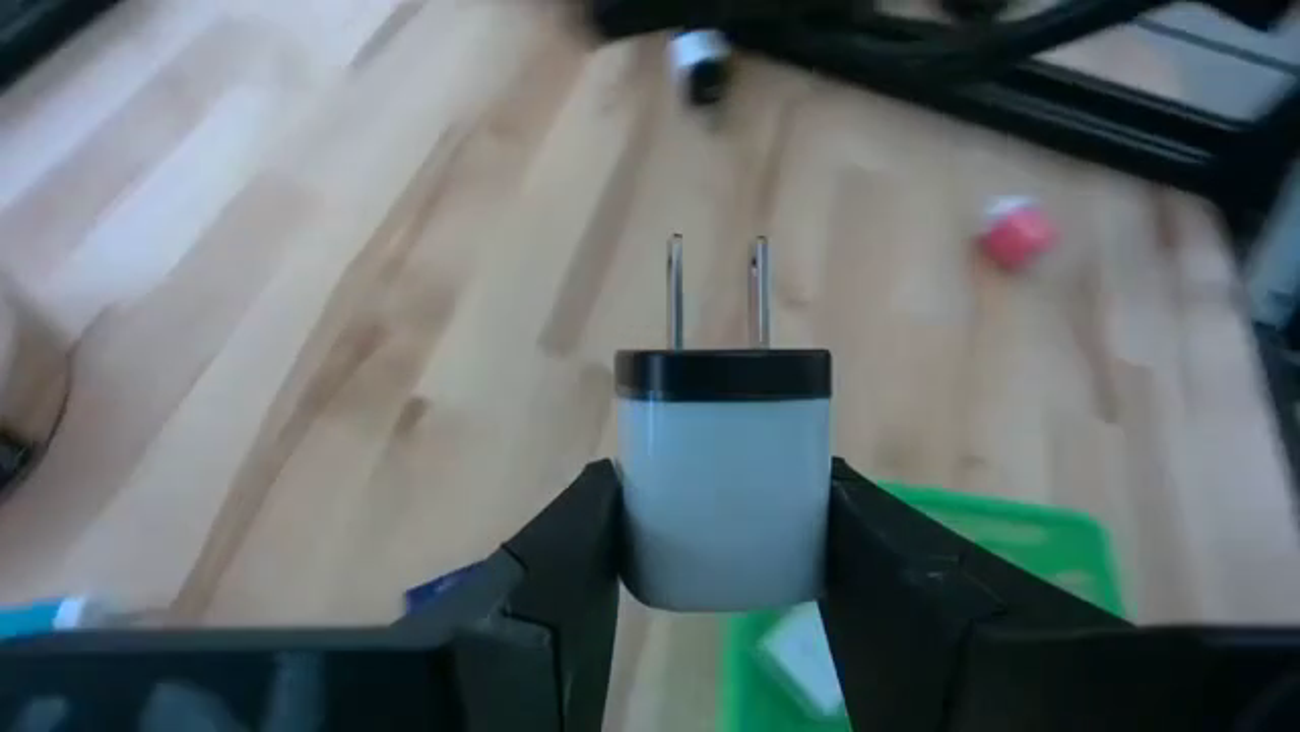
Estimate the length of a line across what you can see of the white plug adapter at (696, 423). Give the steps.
Physical span: about 2.8 cm
Opposite edges: (618, 423), (829, 423)
Span in the image = 829 - 618 = 211 px
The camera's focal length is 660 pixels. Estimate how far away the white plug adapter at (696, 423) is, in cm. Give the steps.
Distance = focal length * physical span / span in the image = 660 * 2.8 / 211 = 8.8 cm
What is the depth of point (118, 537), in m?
0.251
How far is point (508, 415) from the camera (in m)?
0.301
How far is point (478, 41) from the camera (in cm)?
42.5
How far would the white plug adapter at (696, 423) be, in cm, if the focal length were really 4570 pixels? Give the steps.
Distance = focal length * physical span / span in the image = 4570 * 2.8 / 211 = 60.6 cm
